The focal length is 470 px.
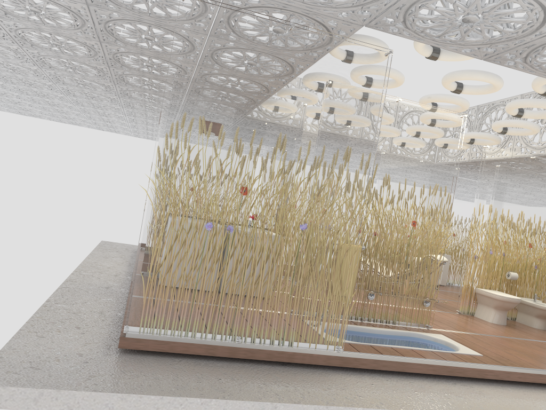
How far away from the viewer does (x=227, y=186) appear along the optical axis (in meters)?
3.70

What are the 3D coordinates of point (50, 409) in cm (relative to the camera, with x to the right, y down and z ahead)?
(-132, 121, 281)

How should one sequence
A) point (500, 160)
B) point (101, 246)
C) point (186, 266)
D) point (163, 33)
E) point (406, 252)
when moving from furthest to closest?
point (101, 246) > point (500, 160) > point (406, 252) > point (163, 33) > point (186, 266)

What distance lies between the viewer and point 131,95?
29.8ft

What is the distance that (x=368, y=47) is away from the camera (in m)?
3.96

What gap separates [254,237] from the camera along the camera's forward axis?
377cm

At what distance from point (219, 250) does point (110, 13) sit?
2.83m

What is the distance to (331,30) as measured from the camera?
4300 mm

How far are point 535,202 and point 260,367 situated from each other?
576 centimetres

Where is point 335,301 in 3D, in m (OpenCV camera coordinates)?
(0.52, 0.81, 3.97)

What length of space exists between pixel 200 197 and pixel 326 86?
1376 mm

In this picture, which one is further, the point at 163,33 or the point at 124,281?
the point at 124,281

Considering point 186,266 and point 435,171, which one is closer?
point 186,266

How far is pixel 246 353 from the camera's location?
3.81m

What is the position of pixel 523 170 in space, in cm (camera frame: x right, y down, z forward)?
(391, -55, 739)

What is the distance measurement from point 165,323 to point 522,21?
3.52 metres

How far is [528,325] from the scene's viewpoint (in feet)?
23.6

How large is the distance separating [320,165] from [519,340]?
392 cm

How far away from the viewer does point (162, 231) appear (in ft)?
11.8

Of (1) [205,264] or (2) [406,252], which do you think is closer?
(1) [205,264]

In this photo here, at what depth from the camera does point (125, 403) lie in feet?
9.56

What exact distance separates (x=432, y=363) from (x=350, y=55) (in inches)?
110

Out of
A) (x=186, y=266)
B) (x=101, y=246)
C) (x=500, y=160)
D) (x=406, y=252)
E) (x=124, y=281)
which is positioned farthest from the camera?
(x=101, y=246)
